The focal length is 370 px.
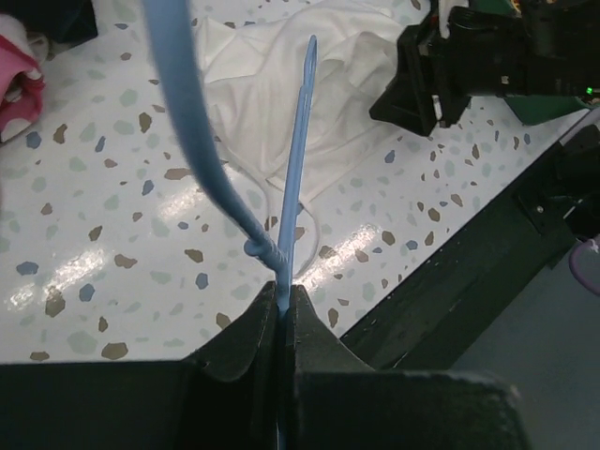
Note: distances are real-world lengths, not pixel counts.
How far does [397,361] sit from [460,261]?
146mm

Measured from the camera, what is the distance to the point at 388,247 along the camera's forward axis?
0.422 m

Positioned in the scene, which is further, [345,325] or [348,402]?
[345,325]

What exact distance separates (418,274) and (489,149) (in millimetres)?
204

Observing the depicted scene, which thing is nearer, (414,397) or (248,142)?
(414,397)

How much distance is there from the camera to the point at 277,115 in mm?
360

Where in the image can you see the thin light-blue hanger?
(298, 169)

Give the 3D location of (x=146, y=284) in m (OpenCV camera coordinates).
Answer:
(-0.149, 0.053, 0.340)

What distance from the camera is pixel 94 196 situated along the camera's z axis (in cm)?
33.5

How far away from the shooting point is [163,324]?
1.118 feet

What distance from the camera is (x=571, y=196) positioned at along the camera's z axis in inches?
19.46

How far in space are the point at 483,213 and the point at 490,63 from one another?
0.235 meters

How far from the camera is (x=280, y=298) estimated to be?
0.119 metres

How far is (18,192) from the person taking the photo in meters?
0.317

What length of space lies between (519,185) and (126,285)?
494mm

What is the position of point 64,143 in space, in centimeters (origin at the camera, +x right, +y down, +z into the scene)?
(-22.2, -7.7, 33.2)

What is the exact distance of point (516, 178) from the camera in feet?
1.624

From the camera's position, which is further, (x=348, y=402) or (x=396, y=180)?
(x=396, y=180)
